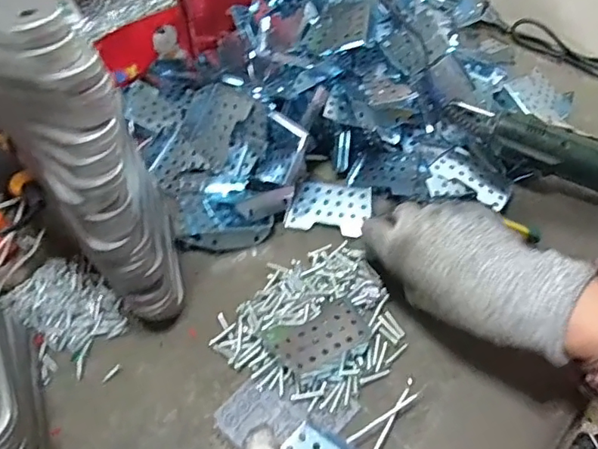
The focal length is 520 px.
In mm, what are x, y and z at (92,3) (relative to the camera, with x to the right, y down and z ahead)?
(-221, -238, 566)

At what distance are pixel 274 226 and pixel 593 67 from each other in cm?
43.3

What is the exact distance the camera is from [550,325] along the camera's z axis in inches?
11.14

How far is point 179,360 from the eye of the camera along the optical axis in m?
0.375

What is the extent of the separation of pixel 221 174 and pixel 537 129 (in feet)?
0.921

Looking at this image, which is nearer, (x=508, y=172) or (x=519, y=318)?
(x=519, y=318)

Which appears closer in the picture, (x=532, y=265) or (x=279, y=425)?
(x=532, y=265)

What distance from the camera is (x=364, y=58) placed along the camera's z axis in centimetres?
48.5

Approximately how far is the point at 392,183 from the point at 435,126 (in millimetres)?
86

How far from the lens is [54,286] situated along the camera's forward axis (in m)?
0.413

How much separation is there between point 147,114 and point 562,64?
471 mm

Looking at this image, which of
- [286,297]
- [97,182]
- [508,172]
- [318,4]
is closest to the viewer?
[97,182]

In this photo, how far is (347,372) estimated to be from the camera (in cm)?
36.0

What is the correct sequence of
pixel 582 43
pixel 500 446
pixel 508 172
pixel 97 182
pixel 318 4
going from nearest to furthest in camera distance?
pixel 97 182
pixel 500 446
pixel 508 172
pixel 318 4
pixel 582 43

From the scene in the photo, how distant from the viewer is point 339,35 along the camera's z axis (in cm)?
47.9

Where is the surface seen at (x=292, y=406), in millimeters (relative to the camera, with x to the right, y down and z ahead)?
(-4, 121, 348)

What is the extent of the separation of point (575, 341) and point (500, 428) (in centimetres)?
8.2

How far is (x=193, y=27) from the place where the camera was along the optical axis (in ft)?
1.882

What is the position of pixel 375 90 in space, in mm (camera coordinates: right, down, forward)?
(69, -121, 463)

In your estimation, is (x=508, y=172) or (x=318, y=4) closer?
(x=508, y=172)

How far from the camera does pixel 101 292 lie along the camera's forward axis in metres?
0.410

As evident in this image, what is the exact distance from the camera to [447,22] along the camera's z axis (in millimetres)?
527

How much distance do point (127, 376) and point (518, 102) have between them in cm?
42.9
